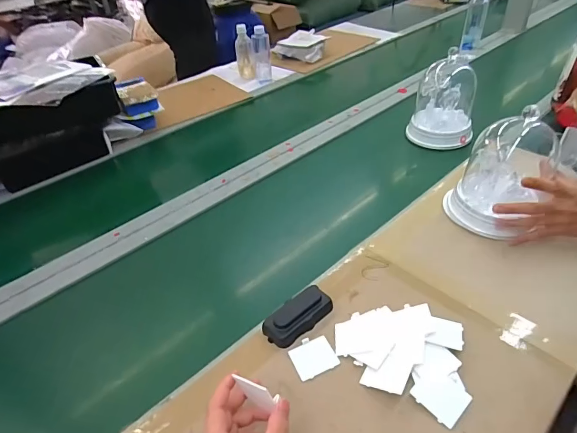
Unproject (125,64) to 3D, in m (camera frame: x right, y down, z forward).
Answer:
(-1.001, -0.934, 2.338)

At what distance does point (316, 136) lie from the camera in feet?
3.349

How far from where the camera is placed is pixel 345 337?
0.529m

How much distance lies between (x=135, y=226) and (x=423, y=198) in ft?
1.894

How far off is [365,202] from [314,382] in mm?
553

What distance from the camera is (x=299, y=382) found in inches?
19.18

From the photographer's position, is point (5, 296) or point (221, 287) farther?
point (221, 287)

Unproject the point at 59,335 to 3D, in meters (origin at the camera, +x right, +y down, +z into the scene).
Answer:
(-0.376, 0.196, 0.627)

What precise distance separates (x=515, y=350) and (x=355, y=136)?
0.607 m

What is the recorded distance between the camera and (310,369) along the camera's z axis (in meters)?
0.498

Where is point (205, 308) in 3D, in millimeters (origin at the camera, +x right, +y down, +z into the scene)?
(-177, 196, 813)

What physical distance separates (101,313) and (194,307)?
7.47 inches

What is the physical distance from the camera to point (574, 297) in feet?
1.882

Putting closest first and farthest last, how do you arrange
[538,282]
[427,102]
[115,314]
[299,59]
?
1. [538,282]
2. [115,314]
3. [427,102]
4. [299,59]

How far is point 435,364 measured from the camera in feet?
1.583

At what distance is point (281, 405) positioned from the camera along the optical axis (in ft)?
1.289

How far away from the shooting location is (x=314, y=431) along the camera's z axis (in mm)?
439

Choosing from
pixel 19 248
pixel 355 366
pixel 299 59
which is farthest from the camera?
pixel 299 59

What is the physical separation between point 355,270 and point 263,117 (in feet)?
2.979

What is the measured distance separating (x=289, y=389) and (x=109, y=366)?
376mm

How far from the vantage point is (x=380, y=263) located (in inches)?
25.27

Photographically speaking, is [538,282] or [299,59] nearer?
[538,282]

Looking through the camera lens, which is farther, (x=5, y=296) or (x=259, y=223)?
(x=259, y=223)
